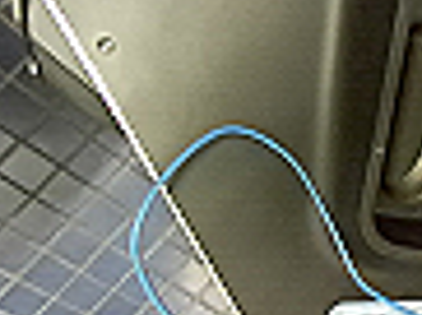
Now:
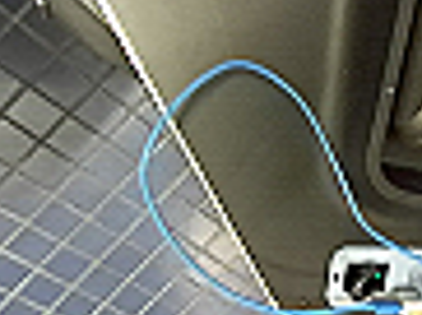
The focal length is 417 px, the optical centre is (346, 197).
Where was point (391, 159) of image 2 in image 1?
[385, 210]
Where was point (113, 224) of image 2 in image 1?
[105, 276]
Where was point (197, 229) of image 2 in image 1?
[191, 276]
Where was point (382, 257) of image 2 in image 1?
[378, 312]
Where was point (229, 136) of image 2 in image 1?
[221, 199]
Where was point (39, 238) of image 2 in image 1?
[30, 294]
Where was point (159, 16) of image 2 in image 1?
[151, 87]
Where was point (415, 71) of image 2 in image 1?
[405, 131]
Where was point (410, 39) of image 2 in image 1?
[397, 100]
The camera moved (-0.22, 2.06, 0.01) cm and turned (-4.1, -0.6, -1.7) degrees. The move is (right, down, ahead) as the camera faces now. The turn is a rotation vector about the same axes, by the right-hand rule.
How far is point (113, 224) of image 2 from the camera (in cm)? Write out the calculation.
In image 1: (105, 276)
Lens distortion: small
With the camera's turn undone = (105, 276) rotated by (4.1, 0.6, 1.7) degrees = (111, 238)
Parallax in y = 238 - 224 = 14 px
Pixels from centre = 238 - 197 = 41 px
Depth = (focal length × move down - pixels from centre × move ahead) / parallax = (417 × 2.06 - 41 × 0.01) / 14 = (859.02 - 0.41) / 14 = 858.61 / 14 = 61.3 cm
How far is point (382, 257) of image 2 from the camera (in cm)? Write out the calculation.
In image 1: (378, 312)
Lens distortion: small
With the camera's turn undone = (378, 312) rotated by (4.1, 0.6, 1.7) degrees = (379, 281)
Parallax in y = 281 - 257 = 24 px
Pixels from centre = 281 - 197 = 84 px
Depth = (focal length × move down - pixels from centre × move ahead) / parallax = (417 × 2.06 - 84 × 0.01) / 24 = (859.02 - 0.84) / 24 = 858.18 / 24 = 35.8 cm
